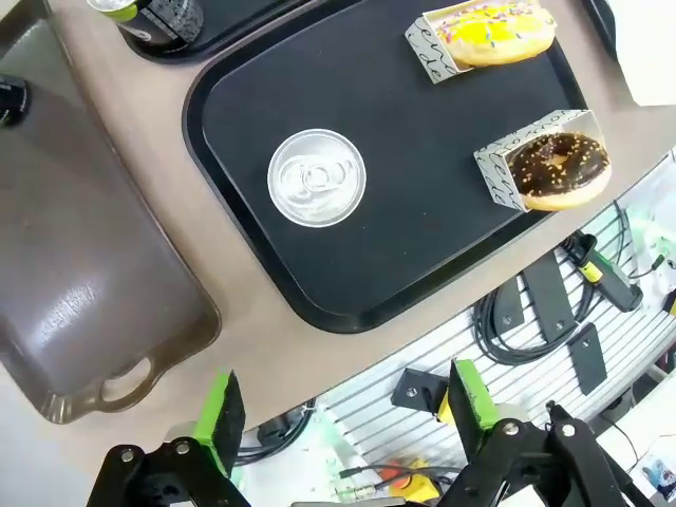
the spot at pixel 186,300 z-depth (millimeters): 325
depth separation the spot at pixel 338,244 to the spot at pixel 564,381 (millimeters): 288
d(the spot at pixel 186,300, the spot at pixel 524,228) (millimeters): 322
